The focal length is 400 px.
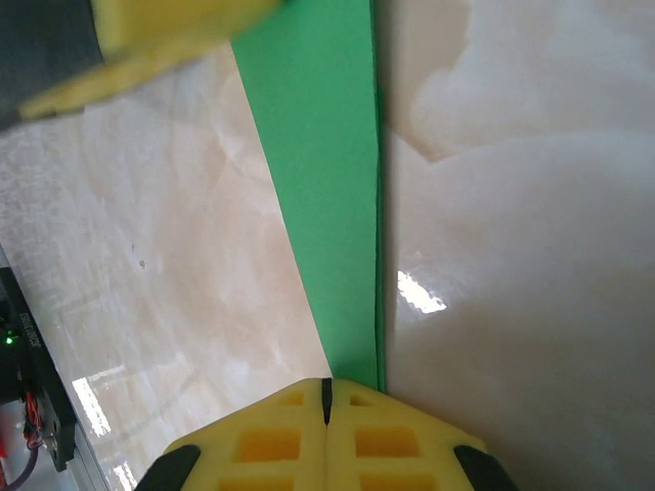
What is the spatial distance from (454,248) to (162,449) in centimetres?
17.2

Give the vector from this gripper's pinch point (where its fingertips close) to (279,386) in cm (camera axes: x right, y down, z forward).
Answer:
(-1.4, 0.2, 1.8)

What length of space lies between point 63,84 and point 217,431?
0.211 ft

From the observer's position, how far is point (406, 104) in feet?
0.237

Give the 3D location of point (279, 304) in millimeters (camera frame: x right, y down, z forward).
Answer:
(-13, 14, 106)

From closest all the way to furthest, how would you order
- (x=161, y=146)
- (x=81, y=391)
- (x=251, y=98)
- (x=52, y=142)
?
(x=251, y=98) → (x=161, y=146) → (x=52, y=142) → (x=81, y=391)

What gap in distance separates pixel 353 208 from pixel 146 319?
12.6 cm

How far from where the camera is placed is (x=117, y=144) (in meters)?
0.165

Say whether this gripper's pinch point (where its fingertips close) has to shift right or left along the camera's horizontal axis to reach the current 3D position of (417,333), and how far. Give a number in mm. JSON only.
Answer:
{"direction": "right", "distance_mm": 17}

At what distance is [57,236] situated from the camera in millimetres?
249

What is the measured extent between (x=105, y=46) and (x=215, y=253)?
0.068 meters

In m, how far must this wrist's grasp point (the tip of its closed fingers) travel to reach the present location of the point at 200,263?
0.065

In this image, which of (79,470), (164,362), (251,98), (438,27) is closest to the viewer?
(438,27)

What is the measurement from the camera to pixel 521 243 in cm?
6.2

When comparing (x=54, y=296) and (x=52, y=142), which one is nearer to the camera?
(x=52, y=142)

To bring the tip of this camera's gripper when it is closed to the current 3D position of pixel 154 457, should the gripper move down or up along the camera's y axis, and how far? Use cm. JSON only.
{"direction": "down", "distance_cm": 6.3}

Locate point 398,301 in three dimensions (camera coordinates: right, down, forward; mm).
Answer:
(14, 10, 80)

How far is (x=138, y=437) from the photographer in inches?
7.84

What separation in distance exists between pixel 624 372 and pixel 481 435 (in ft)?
0.087

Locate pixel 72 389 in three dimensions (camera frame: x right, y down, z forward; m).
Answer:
(-0.182, 0.099, 0.283)

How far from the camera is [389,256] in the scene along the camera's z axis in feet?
0.261

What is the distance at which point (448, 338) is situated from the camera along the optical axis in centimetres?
7.3

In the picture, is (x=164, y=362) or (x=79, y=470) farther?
(x=79, y=470)

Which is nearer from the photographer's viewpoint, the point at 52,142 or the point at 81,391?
the point at 52,142

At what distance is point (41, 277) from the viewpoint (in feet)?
0.975

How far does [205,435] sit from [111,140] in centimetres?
14.5

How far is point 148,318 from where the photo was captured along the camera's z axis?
0.548ft
